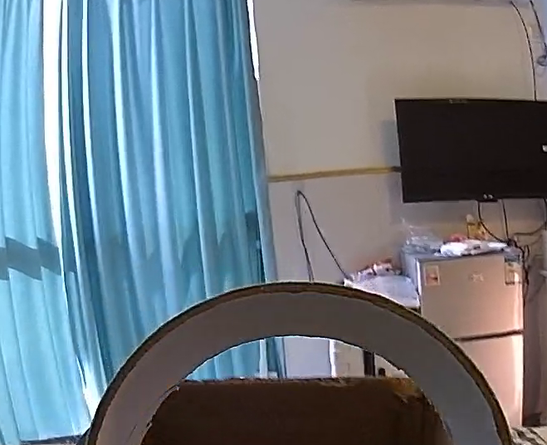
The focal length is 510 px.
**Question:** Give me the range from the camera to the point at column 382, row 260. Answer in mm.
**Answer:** 2125 mm.

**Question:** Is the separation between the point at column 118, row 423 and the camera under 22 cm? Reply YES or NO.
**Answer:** YES.

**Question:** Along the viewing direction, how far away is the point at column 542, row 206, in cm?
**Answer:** 205.0 cm.

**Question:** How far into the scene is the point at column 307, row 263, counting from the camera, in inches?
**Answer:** 85.3 in.

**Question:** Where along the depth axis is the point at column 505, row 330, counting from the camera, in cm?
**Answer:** 172.0 cm.

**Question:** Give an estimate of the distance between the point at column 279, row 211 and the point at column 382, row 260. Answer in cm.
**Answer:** 48.0 cm.

